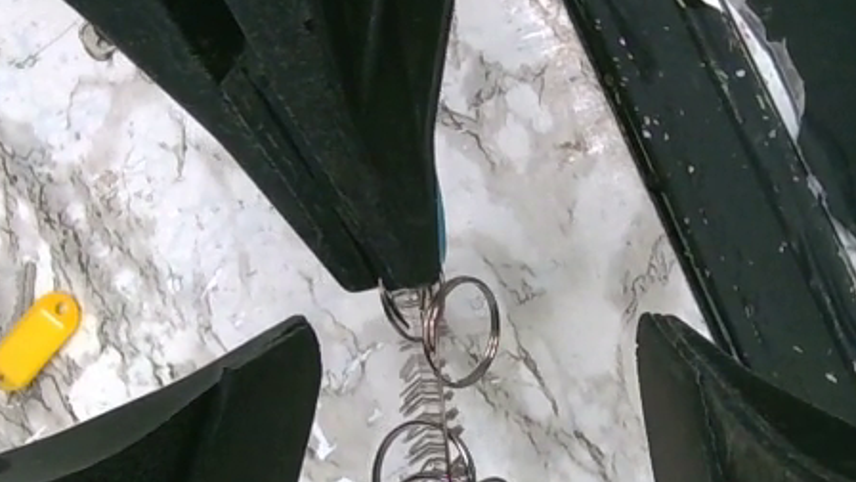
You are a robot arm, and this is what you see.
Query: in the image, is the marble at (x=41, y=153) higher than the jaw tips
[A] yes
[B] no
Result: A
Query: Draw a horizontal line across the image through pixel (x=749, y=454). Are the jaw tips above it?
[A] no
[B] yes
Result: B
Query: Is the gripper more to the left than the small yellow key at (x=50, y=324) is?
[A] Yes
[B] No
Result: B
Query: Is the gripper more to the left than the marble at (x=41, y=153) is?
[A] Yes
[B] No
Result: B
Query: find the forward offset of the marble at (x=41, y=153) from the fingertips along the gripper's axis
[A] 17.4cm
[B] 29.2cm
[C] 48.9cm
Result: A
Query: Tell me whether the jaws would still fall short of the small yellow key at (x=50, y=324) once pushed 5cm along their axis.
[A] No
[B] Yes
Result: B
